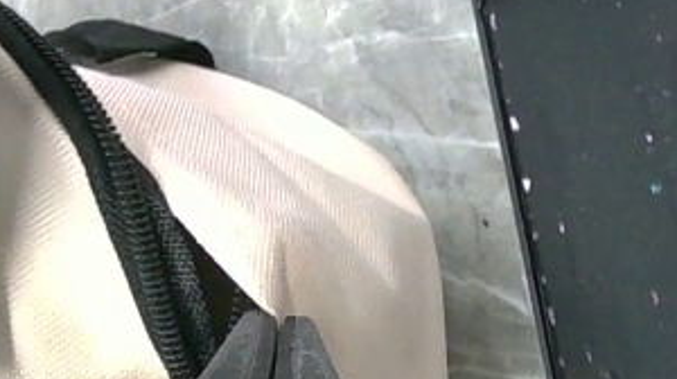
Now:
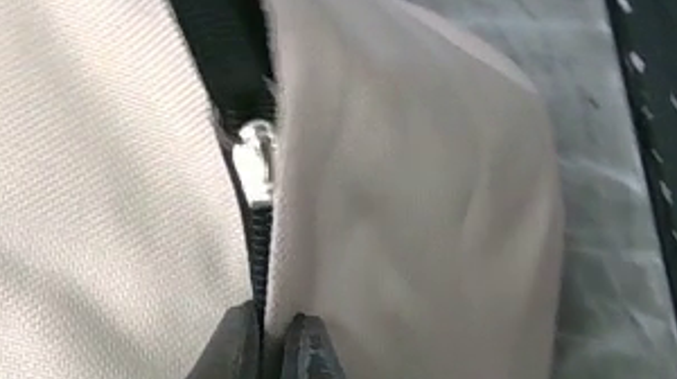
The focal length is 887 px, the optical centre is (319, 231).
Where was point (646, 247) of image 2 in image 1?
[532, 369]
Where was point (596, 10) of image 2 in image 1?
[488, 128]
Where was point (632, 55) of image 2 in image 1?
[522, 176]
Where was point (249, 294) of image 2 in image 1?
out of view
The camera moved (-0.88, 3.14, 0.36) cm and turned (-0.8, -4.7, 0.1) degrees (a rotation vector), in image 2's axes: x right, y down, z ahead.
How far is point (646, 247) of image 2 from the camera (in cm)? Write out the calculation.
Same point in image 1: (532, 369)
Lens distortion: small
Corrected for the turn = (532, 369) rotated by (0.8, 4.7, -0.1) degrees = (610, 359)
Parallax in y = 359 - 247 = 112 px
Pixels from centre = 359 - 231 = 128 px
Depth = (focal length × move down - pixels from centre × move ahead) / parallax = (887 × 3.14 - 128 × 0.36) / 112 = (2785.18 - 46.08) / 112 = 2739.1 / 112 = 24.5 cm
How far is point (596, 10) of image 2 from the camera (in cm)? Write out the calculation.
Same point in image 1: (488, 128)
Lens distortion: small
Corrected for the turn = (488, 128) rotated by (0.8, 4.7, -0.1) degrees = (565, 113)
Parallax in y = 113 - 10 = 103 px
Pixels from centre = 113 - 231 = -118 px
Depth = (focal length × move down - pixels from centre × move ahead) / parallax = (887 × 3.14 - (-118) × 0.36) / 103 = (2785.18 - (-42.48)) / 103 = 2827.66 / 103 = 27.5 cm
